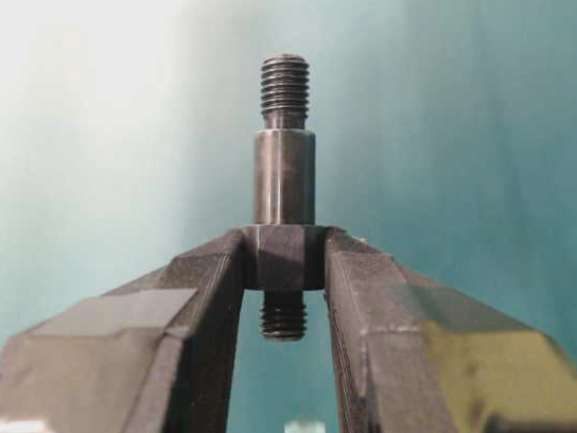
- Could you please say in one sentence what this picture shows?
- The picture shows a gripper holding a dark metal shaft with threads at both ends against a blurred bluish-green background.
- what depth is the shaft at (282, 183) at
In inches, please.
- The shaft at (282, 183) lies at roughly 6.1in from the camera.
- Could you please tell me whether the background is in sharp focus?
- No, the background looks soft and blurred.
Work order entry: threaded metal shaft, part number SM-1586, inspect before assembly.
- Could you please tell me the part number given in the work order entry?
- The part number given is SM-1586.
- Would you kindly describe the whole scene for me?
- A dark metal part with threaded ends is held upright between two gripper jaws that reach in from the bottom of the view. Behind it is a plain, blurry teal background that becomes pale and bright toward the upper left.
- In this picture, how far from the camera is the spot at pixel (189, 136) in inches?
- The camera sees the spot at pixel (189, 136) at a depth of 9.7in.
